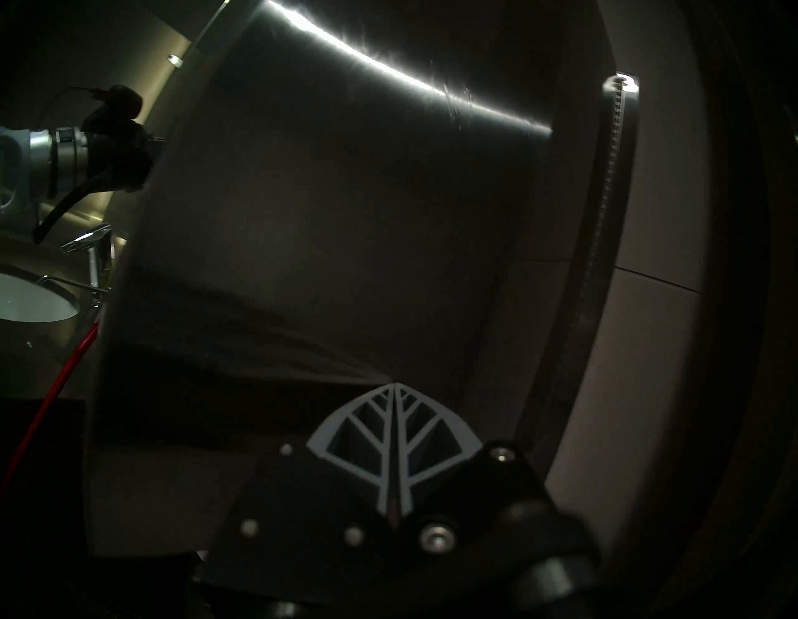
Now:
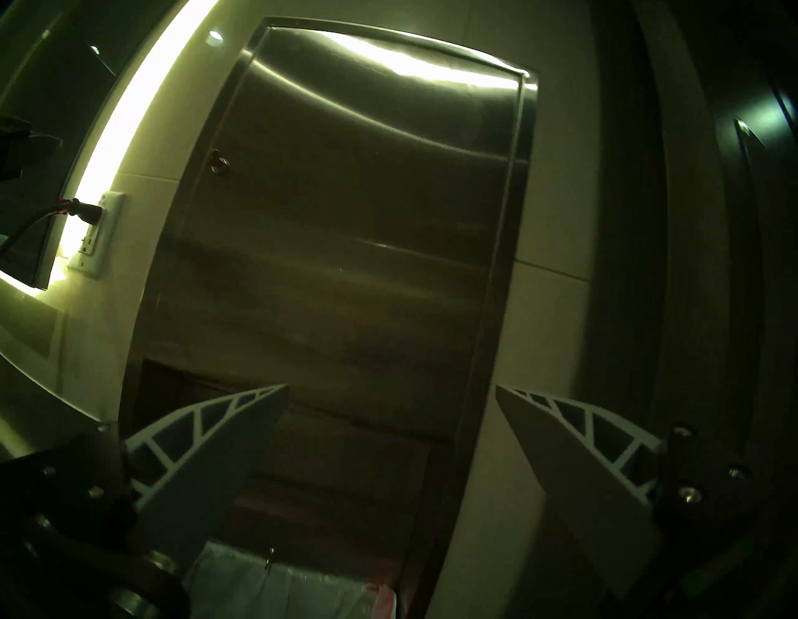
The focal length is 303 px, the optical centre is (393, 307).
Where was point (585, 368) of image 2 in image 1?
[678, 385]
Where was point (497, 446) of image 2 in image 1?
[571, 453]
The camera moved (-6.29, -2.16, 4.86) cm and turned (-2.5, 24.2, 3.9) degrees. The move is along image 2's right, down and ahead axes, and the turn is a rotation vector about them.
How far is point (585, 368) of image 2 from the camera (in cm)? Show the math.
Same point in image 1: (678, 385)
Lens distortion: too large to triangulate
Estimated depth ~ 38.4 cm
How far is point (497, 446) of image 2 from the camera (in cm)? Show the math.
Same point in image 1: (571, 453)
Lens distortion: too large to triangulate
Estimated depth ~ 36.7 cm
